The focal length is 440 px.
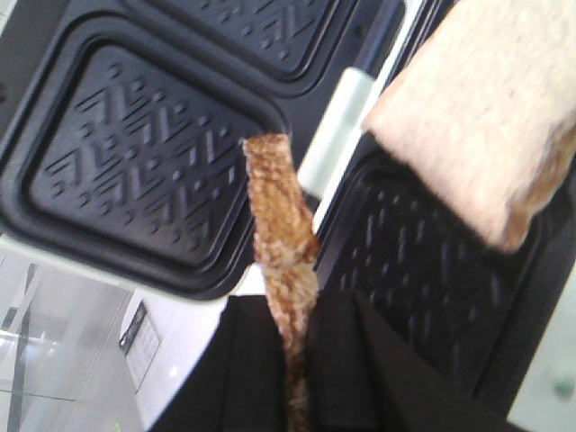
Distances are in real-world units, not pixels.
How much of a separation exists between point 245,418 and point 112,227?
18.7cm

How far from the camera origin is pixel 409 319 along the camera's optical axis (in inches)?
7.48

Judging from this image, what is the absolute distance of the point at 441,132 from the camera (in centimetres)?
18.7

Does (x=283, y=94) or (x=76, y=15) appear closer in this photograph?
(x=76, y=15)

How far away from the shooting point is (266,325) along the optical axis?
3.99 inches

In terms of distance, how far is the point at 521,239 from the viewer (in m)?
0.157

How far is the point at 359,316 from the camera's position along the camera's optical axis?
4.05 inches

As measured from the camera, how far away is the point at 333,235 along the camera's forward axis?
250 millimetres

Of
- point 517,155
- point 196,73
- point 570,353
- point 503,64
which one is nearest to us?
point 570,353

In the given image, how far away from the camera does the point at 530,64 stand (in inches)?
6.52

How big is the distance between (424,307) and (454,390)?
112 mm

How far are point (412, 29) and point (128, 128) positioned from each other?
6.80 inches

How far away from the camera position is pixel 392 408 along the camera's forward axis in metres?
0.074

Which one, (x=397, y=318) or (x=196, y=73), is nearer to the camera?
(x=397, y=318)

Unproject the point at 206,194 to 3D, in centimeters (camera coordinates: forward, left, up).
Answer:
(25.6, 4.6, 0.6)

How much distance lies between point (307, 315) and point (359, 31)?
0.703 feet

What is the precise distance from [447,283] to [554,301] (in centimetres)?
4.2

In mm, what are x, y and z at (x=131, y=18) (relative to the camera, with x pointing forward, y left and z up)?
(231, 79, 97)

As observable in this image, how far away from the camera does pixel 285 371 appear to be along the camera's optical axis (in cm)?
9.5

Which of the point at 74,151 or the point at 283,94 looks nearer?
the point at 74,151

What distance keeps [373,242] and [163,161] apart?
12.2 cm

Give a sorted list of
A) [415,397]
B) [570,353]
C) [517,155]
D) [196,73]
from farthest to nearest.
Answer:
[196,73] > [517,155] > [570,353] > [415,397]

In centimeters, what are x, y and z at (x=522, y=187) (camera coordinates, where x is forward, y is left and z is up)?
(15.1, -8.0, 0.6)
